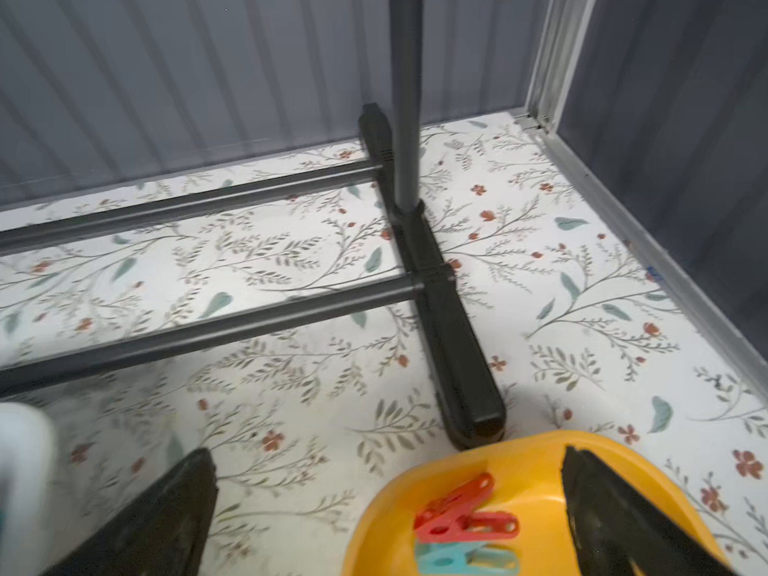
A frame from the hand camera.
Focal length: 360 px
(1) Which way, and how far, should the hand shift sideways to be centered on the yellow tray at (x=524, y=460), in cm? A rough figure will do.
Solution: 7 cm right
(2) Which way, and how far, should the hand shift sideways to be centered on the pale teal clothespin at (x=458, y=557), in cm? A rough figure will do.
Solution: 3 cm right
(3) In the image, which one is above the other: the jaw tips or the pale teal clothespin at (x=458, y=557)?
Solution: the jaw tips
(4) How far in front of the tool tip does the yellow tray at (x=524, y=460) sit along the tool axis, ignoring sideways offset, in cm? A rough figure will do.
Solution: 7 cm
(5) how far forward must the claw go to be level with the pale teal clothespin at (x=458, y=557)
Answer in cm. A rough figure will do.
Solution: 5 cm
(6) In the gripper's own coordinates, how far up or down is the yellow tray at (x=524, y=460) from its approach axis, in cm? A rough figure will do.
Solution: 9 cm down
